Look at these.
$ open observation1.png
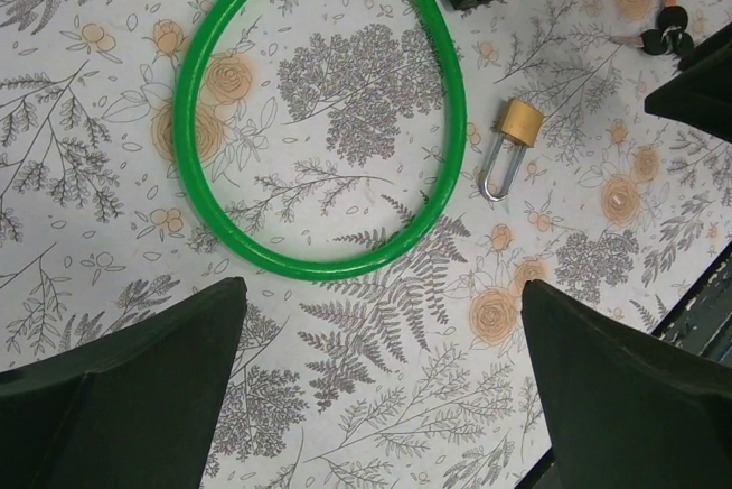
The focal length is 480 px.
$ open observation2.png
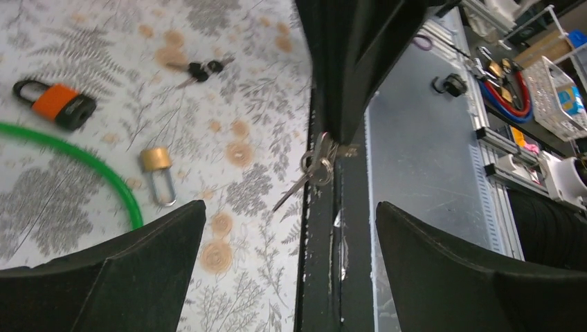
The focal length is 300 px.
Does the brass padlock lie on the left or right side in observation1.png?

right

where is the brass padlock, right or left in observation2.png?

left

